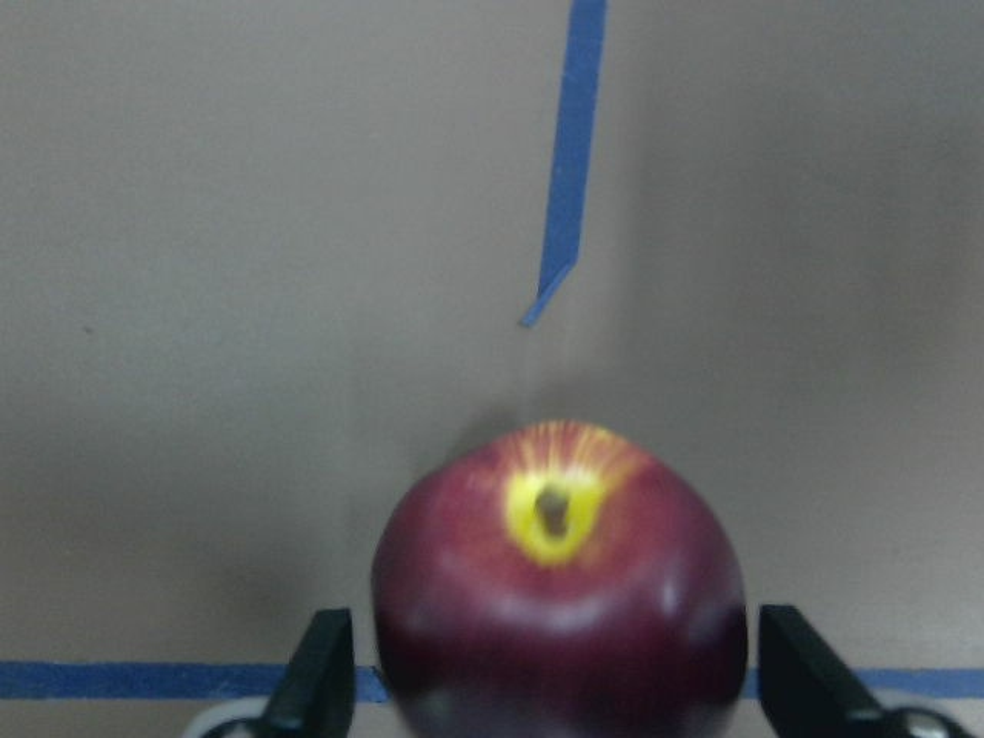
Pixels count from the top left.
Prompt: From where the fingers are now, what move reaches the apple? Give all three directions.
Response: Move the gripper 0.0 cm right, 1.6 cm up and 1.8 cm back.

